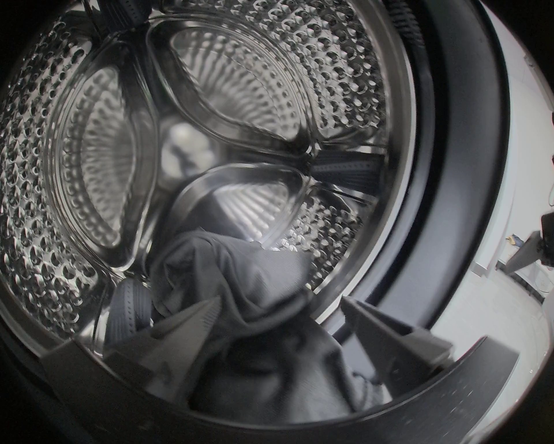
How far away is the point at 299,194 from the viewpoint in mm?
349

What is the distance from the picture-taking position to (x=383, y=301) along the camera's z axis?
0.096m

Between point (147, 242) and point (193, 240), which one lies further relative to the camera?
point (147, 242)

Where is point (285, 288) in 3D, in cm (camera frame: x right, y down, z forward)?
(0.9, 6.4, 13.8)

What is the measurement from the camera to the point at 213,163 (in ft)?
0.669

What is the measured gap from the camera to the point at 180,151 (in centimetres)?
17.1

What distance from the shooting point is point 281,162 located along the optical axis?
28.4 centimetres

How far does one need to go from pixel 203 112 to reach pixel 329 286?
0.270 meters

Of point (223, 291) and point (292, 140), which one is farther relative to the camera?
point (292, 140)

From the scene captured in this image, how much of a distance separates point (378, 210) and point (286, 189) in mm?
226

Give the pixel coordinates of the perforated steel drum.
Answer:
[231, 75]

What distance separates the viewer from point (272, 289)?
13.2 centimetres

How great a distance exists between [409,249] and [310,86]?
316 millimetres

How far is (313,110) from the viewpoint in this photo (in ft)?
0.858

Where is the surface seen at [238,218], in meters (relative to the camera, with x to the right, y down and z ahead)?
(-0.077, -0.007, 0.298)

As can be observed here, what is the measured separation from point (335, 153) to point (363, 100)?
0.106 m

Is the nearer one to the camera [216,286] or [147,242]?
[216,286]

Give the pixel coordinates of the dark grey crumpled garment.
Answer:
[254, 347]

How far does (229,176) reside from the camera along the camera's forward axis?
22.9 cm
